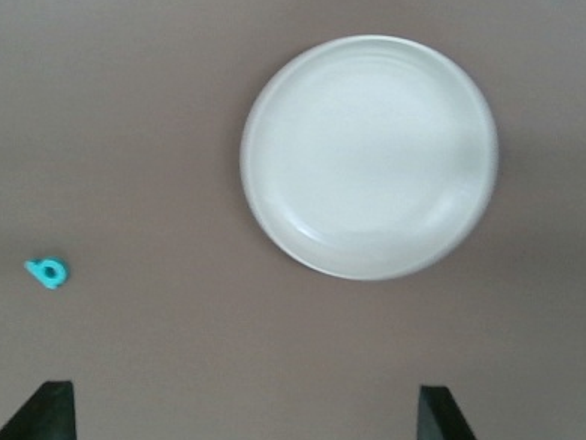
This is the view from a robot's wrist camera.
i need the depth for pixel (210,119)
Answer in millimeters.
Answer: 473mm
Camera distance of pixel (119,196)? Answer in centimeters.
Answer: 49.4cm
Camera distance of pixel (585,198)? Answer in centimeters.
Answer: 49.3cm
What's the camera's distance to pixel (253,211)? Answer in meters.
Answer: 0.479m
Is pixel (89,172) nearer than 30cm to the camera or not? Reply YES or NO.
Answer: NO
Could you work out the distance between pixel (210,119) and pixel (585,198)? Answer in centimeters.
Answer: 32.2cm
